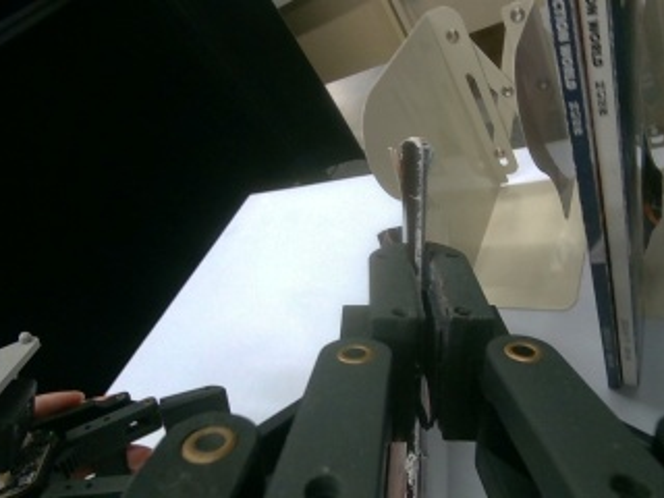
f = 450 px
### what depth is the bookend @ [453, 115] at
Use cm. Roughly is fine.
About 35 centimetres from the camera.

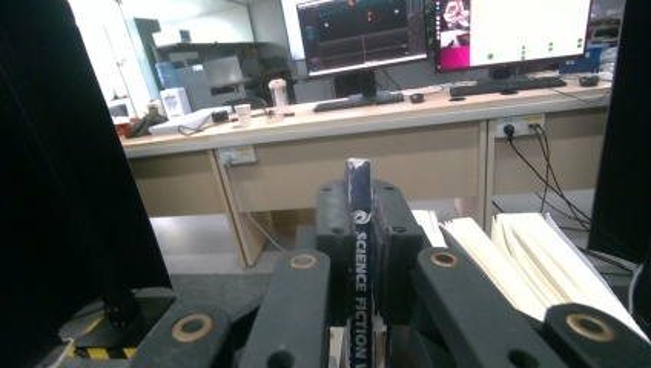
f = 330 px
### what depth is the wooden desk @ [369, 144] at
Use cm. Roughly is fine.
About 141 centimetres from the camera.

